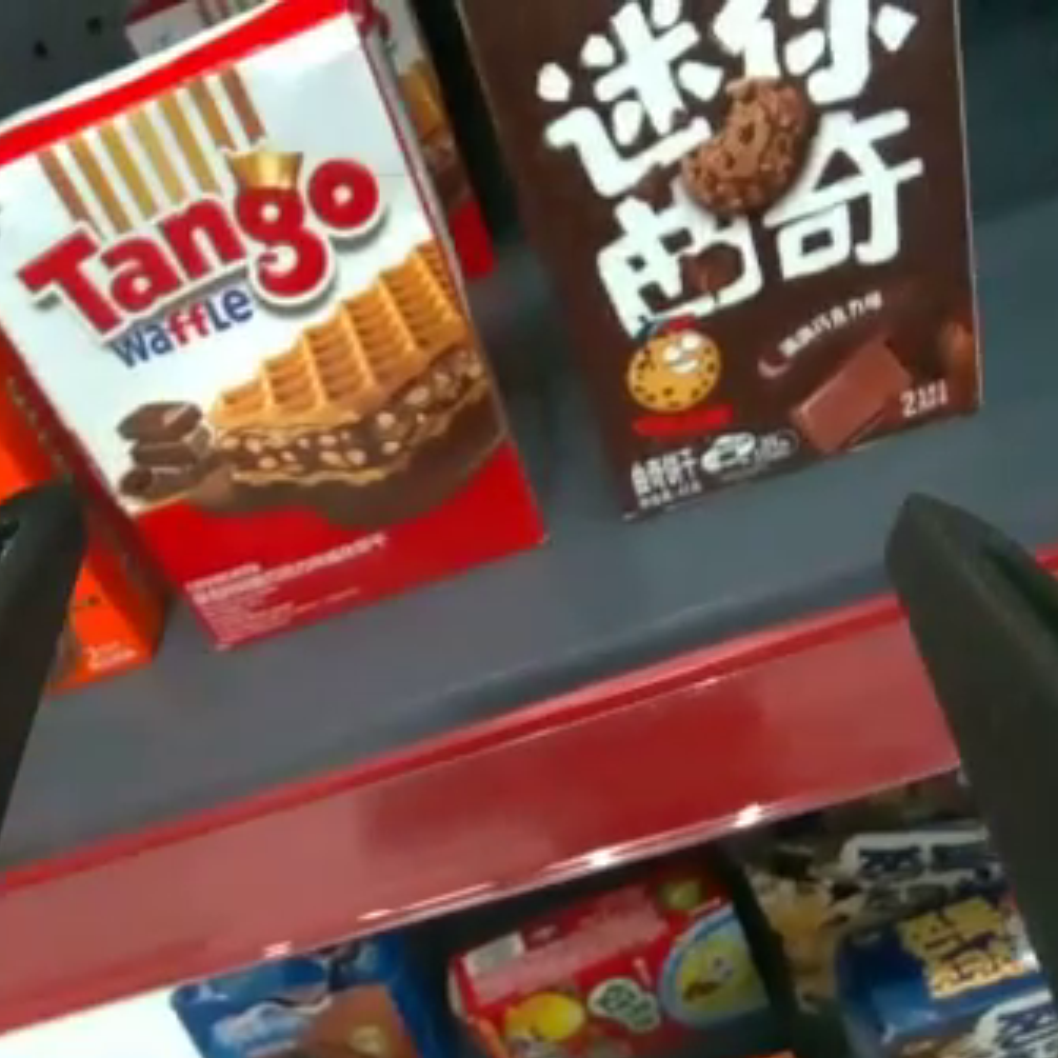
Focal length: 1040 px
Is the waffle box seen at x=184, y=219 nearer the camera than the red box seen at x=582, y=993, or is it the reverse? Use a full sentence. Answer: Comparing the waffle box seen at x=184, y=219 with the red box seen at x=582, y=993, the nearer to the camera is the waffle box.
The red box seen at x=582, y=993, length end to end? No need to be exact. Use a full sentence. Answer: End to end, the red box seen at x=582, y=993 spans about 16 cm.
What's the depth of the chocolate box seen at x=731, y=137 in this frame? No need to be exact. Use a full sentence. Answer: The depth of the chocolate box seen at x=731, y=137 is 21 cm.
